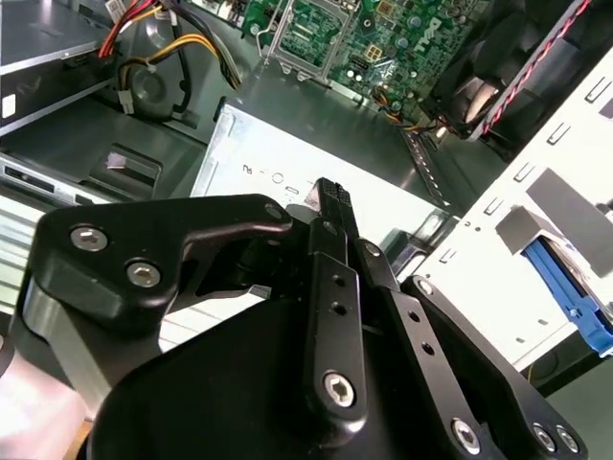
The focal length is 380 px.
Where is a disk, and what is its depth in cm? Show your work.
Pixel: (567, 293)
Endpoints: (561, 306), (588, 286)
Size in the image = √((588 − 561)² + (306 − 286)²) = 34 px
True size ≈ 2.6 cm
Depth = focal length × true size / size in the image = 380 × 2.6 / 34 = 29.1 cm
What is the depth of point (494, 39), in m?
0.21
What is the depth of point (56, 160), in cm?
24.4
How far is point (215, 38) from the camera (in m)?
0.29
